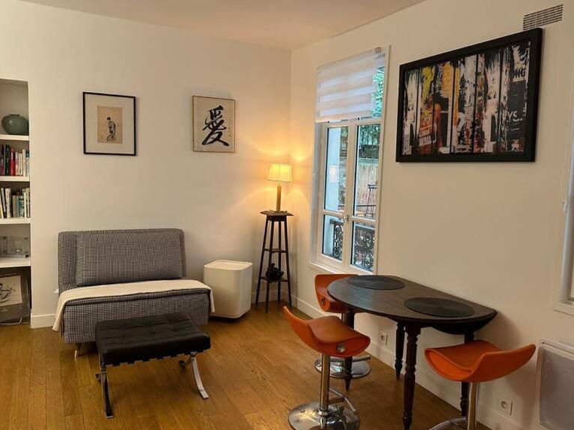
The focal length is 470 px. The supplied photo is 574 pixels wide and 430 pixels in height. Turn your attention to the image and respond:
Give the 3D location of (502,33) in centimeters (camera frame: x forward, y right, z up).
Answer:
(264, 123, 104)

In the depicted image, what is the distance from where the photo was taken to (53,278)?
4.17 metres

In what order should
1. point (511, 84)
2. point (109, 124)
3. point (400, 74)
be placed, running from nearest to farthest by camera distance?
point (511, 84), point (400, 74), point (109, 124)

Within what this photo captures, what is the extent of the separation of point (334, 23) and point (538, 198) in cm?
231

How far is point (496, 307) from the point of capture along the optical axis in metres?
2.68

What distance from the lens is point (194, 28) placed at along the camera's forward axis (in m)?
4.33

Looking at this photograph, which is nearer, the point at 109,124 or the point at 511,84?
the point at 511,84

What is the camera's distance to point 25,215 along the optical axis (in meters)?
4.05

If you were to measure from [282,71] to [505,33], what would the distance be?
8.92ft

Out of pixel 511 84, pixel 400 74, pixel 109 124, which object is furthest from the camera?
pixel 109 124

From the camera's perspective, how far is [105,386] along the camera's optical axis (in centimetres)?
281

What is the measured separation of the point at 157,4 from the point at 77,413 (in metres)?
2.93

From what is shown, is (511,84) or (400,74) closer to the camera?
(511,84)

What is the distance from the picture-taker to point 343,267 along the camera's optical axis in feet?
14.0

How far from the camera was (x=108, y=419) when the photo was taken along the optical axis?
2735mm

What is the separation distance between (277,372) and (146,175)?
7.21ft

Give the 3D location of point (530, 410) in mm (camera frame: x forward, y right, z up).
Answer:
(2470, 1294, -1036)

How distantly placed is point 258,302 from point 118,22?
3.01m

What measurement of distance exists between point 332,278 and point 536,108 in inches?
73.4

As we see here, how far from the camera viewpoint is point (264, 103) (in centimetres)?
490

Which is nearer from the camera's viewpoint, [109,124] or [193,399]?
[193,399]

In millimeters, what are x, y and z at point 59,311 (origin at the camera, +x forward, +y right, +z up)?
(3487, -1644, -696)

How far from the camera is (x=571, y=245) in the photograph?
7.58 ft
